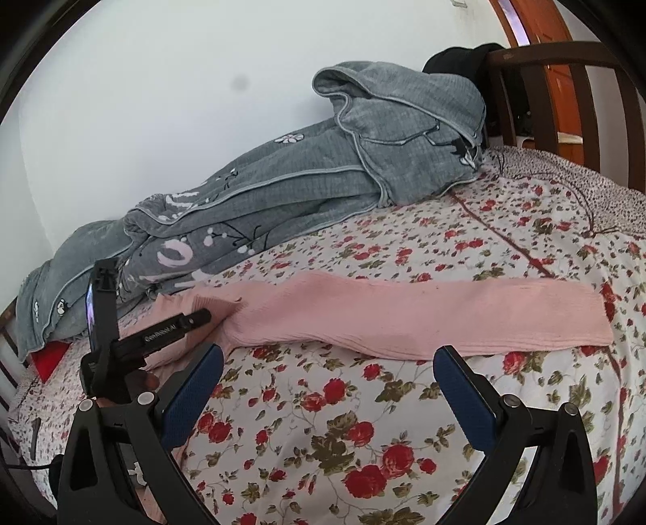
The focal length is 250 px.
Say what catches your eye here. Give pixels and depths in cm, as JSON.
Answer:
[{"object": "red-rose floral bedsheet", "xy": [323, 424], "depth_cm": 14.5}]

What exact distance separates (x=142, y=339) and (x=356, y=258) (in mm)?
283

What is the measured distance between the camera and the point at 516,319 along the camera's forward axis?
0.15m

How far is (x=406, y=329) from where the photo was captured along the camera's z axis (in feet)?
0.64

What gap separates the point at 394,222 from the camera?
413 millimetres

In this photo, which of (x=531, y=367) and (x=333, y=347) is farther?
(x=333, y=347)

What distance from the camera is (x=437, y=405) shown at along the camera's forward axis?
12.9 cm

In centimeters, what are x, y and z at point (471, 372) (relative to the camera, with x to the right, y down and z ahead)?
(5.5, 3.8, 7.9)

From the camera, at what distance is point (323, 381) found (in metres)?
0.18

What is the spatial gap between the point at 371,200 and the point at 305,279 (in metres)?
0.29

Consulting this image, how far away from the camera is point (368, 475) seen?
0.11 m

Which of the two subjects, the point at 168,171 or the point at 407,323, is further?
the point at 168,171

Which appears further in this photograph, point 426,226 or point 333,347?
point 426,226

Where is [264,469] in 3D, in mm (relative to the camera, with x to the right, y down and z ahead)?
(-43, 132, 127)

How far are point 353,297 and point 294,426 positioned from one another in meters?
0.14

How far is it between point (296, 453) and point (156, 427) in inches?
4.24

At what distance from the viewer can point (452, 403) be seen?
8.2 centimetres

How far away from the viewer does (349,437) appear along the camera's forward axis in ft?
0.44
